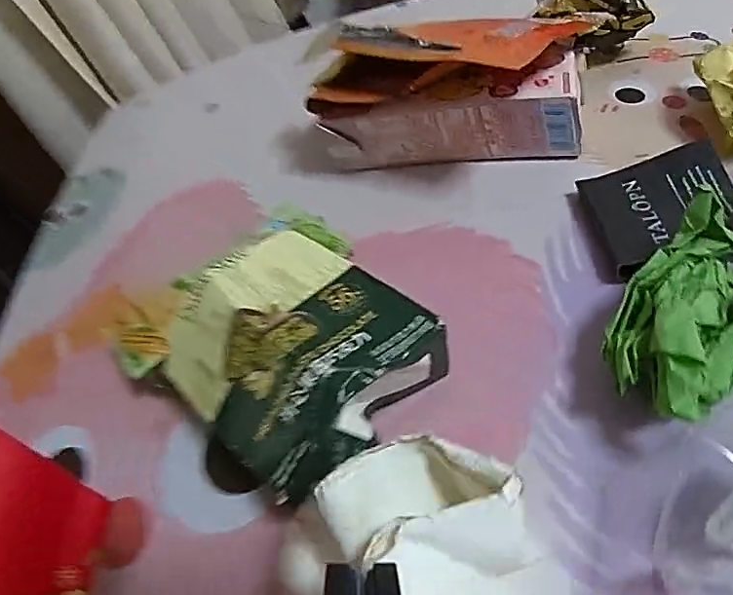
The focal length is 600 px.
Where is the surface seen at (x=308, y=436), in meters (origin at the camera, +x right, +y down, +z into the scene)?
(-0.019, 0.046, 0.193)

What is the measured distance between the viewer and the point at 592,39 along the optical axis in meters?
0.318

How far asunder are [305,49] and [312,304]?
0.347 metres

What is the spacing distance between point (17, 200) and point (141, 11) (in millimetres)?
306

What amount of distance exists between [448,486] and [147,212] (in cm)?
32.8

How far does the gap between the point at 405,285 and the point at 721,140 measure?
190mm

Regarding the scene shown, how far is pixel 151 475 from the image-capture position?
24.7 cm

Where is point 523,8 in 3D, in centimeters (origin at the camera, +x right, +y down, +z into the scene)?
(12.3, -23.8, 43.0)

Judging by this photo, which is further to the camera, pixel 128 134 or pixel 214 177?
pixel 128 134

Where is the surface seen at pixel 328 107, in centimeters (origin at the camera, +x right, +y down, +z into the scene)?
(-2.0, -10.3, 31.1)

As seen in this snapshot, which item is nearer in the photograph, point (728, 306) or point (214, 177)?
point (728, 306)

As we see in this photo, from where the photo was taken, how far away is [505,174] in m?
0.298

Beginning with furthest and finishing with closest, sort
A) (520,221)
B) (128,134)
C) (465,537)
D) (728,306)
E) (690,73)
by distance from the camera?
(128,134) > (690,73) > (520,221) > (728,306) > (465,537)

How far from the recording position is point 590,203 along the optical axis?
25.7cm

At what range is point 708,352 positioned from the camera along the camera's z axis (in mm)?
164

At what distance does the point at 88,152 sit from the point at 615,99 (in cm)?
45.3

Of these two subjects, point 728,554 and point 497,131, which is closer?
point 728,554

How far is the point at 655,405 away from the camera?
169mm

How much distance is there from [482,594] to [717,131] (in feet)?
0.907

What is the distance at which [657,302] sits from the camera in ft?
0.589

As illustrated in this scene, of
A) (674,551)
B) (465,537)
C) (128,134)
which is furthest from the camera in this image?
(128,134)

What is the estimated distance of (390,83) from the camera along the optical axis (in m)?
0.288

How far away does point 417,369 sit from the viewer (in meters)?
0.215
